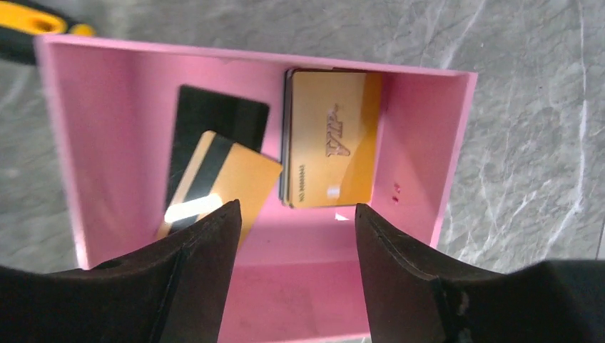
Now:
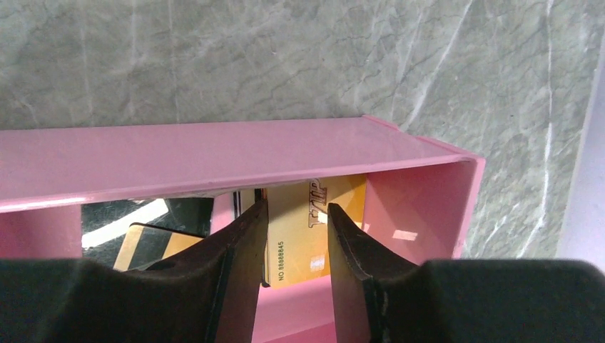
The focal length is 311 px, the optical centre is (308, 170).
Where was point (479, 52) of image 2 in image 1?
[505, 23]
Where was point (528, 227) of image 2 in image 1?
[562, 209]
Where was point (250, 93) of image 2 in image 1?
[302, 40]
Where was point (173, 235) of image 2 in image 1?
[234, 145]
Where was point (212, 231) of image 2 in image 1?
[263, 148]
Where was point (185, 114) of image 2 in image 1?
[254, 52]
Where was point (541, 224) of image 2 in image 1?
[578, 208]
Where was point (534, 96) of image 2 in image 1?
[566, 70]
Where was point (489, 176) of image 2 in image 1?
[516, 145]
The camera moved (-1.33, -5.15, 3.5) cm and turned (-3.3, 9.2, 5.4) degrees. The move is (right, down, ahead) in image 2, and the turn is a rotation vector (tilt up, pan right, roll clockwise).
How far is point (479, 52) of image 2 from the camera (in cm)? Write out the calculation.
In image 1: (505, 23)
Lens distortion: small
With the camera's turn undone = (505, 23) rotated by (3.3, -9.2, -5.4) degrees = (431, -2)
Parallax in y = -2 - 52 = -54 px
Pixels from centre = -2 - 170 = -172 px
Depth = (focal length * move down - pixels from centre * move ahead) / parallax = (311 * (-5.15) - (-172) * 3.5) / (-54) = (-1601.65 - (-602)) / (-54) = -999.65 / (-54) = 18.5 cm
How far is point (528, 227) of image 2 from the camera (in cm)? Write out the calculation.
In image 1: (562, 209)
Lens distortion: small
With the camera's turn undone = (562, 209) rotated by (3.3, -9.2, -5.4) degrees = (489, 169)
Parallax in y = 169 - 227 = -58 px
Pixels from centre = 169 - 170 = -1 px
Depth = (focal length * move down - pixels from centre * move ahead) / parallax = (311 * (-5.15) - (-1) * 3.5) / (-58) = (-1601.65 - (-3.5)) / (-58) = -1598.15 / (-58) = 27.6 cm
